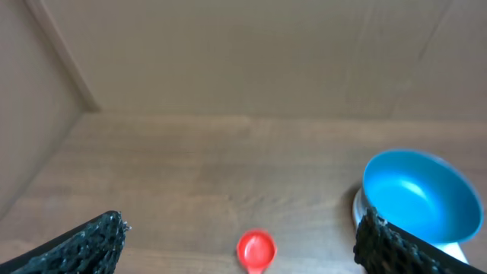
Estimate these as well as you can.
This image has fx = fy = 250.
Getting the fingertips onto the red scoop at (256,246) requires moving 2.1 cm to the right, 29.5 cm down and 23.8 cm forward.
